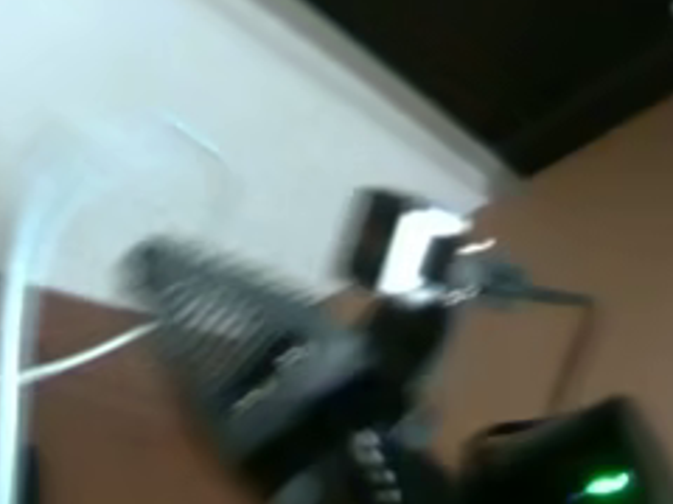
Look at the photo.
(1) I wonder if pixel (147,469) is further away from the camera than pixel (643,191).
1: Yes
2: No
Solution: 2: No
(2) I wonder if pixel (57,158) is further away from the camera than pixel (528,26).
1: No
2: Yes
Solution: 1: No
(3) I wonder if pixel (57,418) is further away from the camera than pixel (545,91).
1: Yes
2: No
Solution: 2: No
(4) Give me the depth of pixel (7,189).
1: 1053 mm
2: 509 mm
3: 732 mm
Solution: 3: 732 mm
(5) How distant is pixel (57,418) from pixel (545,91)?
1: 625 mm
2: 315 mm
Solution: 1: 625 mm
